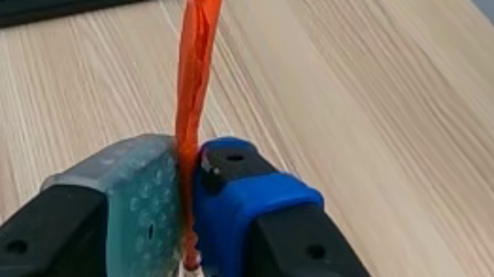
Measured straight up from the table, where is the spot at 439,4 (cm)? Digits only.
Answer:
0.0
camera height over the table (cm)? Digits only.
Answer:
40.2
